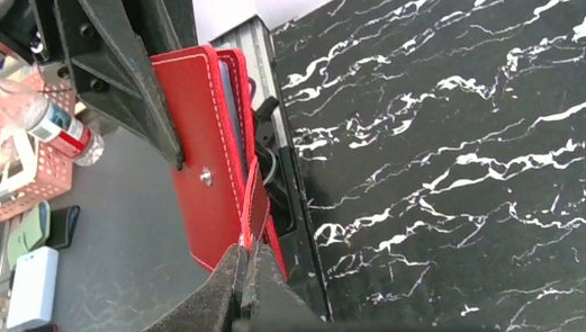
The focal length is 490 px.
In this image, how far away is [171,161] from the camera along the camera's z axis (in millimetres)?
223

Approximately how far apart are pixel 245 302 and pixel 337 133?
535 mm

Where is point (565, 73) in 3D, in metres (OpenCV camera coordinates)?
(0.281, -0.094, 0.518)

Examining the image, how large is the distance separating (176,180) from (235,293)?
0.146 meters

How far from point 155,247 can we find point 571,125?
1.724ft

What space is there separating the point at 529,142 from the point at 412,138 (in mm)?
121

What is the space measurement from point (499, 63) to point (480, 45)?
3.7cm

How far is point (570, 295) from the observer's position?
413 mm

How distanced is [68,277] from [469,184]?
0.601 meters

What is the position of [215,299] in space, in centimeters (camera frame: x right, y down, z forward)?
(-1.5, 2.6, 9.4)

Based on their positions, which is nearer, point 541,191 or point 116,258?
point 541,191

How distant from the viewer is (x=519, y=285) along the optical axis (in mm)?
436

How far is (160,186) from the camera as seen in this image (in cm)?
73.5

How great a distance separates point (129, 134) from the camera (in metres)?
0.839

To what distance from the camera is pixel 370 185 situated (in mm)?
561

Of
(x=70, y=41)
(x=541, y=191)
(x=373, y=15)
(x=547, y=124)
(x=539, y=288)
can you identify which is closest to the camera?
(x=70, y=41)

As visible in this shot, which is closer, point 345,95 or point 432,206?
point 432,206

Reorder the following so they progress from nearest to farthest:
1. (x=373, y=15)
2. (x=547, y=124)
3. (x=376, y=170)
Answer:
(x=547, y=124) → (x=376, y=170) → (x=373, y=15)

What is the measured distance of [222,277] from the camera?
4.36 inches

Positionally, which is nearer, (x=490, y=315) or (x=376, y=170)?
(x=490, y=315)

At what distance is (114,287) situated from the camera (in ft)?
2.221

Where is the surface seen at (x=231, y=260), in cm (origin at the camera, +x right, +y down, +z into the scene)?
(-1.6, 2.4, 12.3)

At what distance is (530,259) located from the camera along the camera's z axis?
17.40 inches
